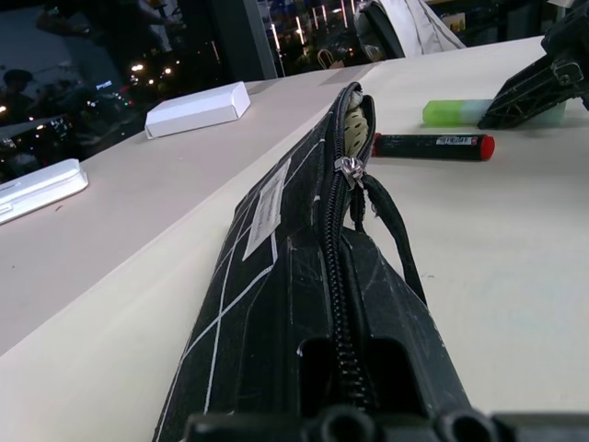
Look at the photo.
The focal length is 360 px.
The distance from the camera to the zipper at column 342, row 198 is 97 mm.
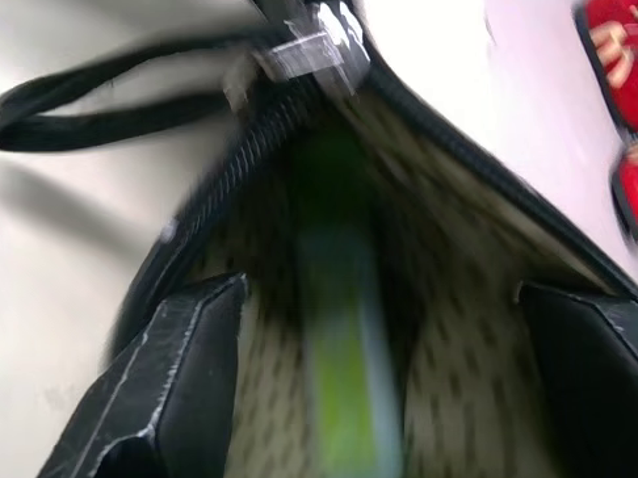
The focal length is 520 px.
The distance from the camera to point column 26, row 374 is 122 mm.
